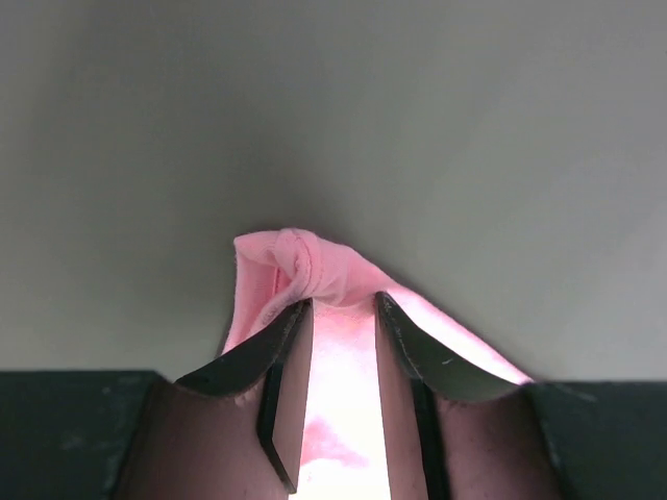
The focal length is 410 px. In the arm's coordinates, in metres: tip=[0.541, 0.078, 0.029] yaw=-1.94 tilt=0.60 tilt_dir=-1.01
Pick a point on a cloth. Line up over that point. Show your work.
Cloth: pixel (286, 266)
Where the gripper would land: (340, 301)
Error right in the picture ≈ -0.020 m
Error up in the picture ≈ 0.019 m
Picture right, in the arm's axes = (cos(yaw), sin(yaw)) = (cos(-1.94), sin(-1.94)) = (-0.361, -0.933)
Picture up, in the arm's axes = (-sin(yaw), cos(yaw)) = (0.933, -0.361)
Move = error right * picture right + error up * picture up = -0.020 * (-0.361, -0.933) + 0.019 * (0.933, -0.361) = (0.025, 0.012) m
Target = tip + move = (0.541, 0.078) + (0.025, 0.012) = (0.566, 0.090) m
Length of the move = sqrt(0.025^2 + 0.012^2) = 0.028 m
Lined up to begin with (within 0.02 m)? 0.028 >= 0.02, so no
